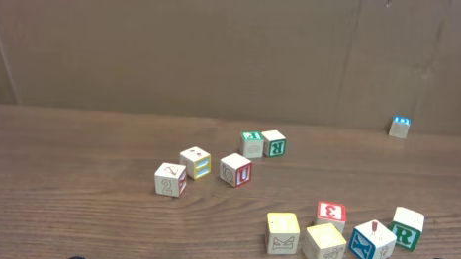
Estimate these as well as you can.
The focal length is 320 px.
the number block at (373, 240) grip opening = 4.4 cm
